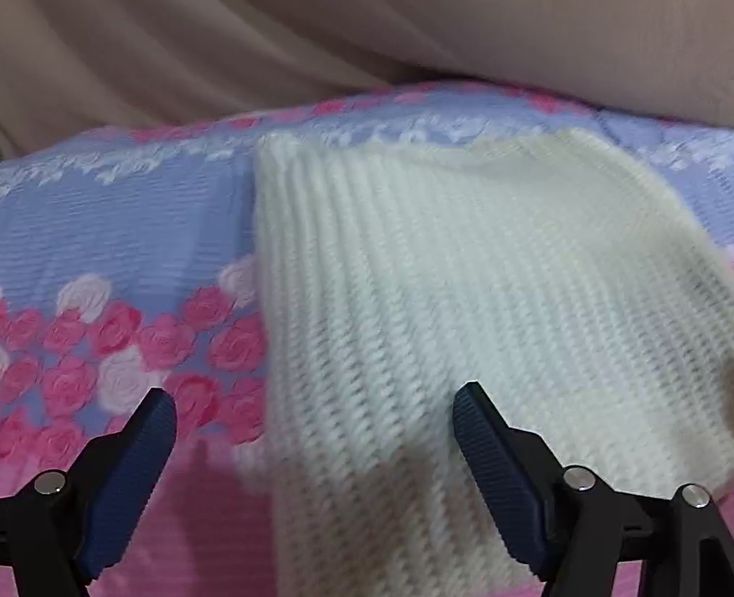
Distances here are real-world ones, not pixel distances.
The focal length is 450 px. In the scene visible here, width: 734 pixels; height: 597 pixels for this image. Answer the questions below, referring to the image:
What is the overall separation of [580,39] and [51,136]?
584mm

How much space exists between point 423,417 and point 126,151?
323 millimetres

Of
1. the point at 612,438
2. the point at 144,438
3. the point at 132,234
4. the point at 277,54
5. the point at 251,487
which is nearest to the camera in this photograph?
the point at 144,438

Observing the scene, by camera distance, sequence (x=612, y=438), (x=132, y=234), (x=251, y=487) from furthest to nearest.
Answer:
(x=132, y=234), (x=251, y=487), (x=612, y=438)

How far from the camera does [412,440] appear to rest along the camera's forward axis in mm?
122

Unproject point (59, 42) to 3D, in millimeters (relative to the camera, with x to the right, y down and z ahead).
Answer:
(-308, -261, 321)

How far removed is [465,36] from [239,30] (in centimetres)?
21.3

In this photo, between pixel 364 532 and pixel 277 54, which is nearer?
pixel 364 532

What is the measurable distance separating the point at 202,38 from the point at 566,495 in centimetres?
44.3

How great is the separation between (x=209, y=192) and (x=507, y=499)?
0.268m

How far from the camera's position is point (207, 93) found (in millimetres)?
409

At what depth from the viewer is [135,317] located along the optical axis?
222mm

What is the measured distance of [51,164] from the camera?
0.301 metres

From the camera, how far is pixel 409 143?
1.035ft

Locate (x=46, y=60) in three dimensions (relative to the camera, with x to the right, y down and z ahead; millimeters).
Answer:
(-331, -250, 332)

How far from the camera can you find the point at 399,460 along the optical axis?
119 millimetres

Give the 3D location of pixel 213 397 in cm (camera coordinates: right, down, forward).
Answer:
(-7.1, 4.7, 19.8)

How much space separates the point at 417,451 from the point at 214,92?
1.387 feet

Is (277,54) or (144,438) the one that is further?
(277,54)

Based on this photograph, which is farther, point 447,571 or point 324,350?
point 324,350

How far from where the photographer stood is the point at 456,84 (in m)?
0.411

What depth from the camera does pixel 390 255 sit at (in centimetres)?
16.8

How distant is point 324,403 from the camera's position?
0.135m
